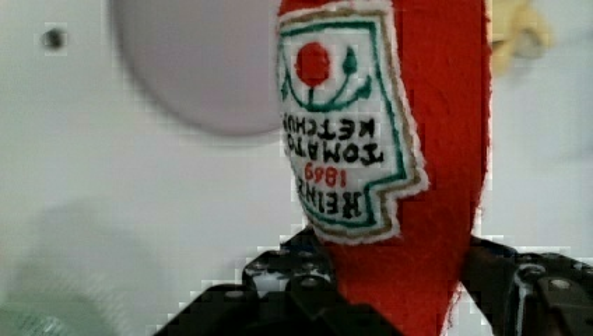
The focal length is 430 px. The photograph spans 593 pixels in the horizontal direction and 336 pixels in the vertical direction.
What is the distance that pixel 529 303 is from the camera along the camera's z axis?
0.114 m

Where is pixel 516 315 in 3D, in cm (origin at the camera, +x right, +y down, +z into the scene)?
(5.9, 4.2, 12.0)

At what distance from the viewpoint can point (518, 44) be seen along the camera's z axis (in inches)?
17.19

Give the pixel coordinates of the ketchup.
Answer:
(432, 140)

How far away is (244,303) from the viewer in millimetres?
100

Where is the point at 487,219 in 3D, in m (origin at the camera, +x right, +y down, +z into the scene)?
(0.182, 0.055, 0.427)

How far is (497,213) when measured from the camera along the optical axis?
0.426m

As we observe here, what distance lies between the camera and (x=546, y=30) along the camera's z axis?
434mm

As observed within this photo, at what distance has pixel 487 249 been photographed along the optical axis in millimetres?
140

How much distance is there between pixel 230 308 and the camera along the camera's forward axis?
0.098 metres

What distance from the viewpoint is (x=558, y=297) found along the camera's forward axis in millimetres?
104

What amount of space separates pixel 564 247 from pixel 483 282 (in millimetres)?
344
